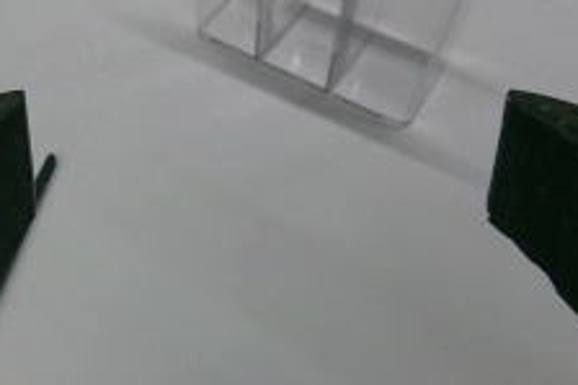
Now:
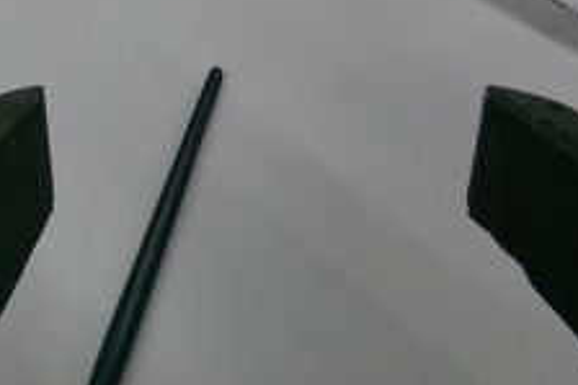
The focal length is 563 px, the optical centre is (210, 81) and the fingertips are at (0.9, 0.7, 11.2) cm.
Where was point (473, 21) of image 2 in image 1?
[250, 103]
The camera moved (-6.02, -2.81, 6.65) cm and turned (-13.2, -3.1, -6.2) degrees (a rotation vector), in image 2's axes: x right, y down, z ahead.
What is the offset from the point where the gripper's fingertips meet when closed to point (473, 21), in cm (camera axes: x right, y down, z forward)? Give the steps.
In image 1: (250, 103)
Lens distortion: small
Corrected for the turn = (250, 103) rotated by (13.2, 3.1, 6.2) degrees = (286, -22)
Shift in x = 286 - 473 = -187 px
Pixels from centre = 286 - 210 = 76 px
Depth = (focal length * move right - pixels from centre * move ahead) / shift = (563 * (-6.02) - 76 * 6.65) / (-187) = (-3389.26 - 505.4) / (-187) = -3894.66 / (-187) = 20.8 cm
Right of the camera = (x - centre x) * depth / focal length = (473 - 210) * 20.8 / 563 = 9.7 cm
Down from the camera = (y - centre y) * depth / focal length = (21 - 81) * 20.8 / 563 = -2.2 cm
From the fingertips = (right, down, depth) - fingertips = (9.7, -2.2, 20.8) - (0.9, 0.7, 11.2) = (8.8, -2.9, 9.6) cm
Between the fingers? no
